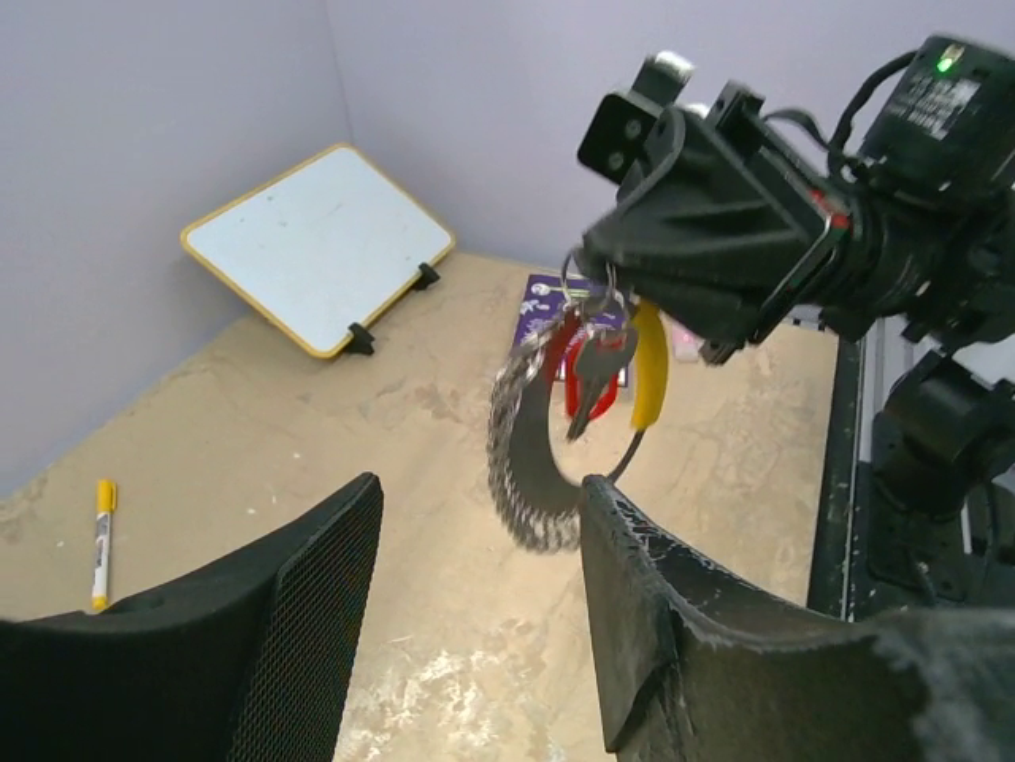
width (the whiteboard) (centimetres): 21
the purple card vs the yellow segment at (654, 348) nearer: yellow segment
the yellow segment at (654, 348) to the whiteboard at (325, 245) dist (centimetres): 60
